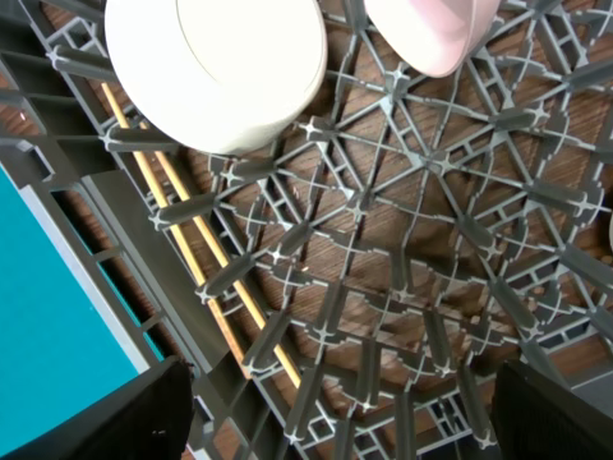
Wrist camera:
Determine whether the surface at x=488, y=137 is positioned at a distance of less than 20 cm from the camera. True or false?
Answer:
False
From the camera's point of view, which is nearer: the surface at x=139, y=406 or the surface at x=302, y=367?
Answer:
The surface at x=139, y=406
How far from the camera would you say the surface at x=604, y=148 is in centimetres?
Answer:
25.4 cm
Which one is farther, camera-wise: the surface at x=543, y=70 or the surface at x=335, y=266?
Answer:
The surface at x=335, y=266
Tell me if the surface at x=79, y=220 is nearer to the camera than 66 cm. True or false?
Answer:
True
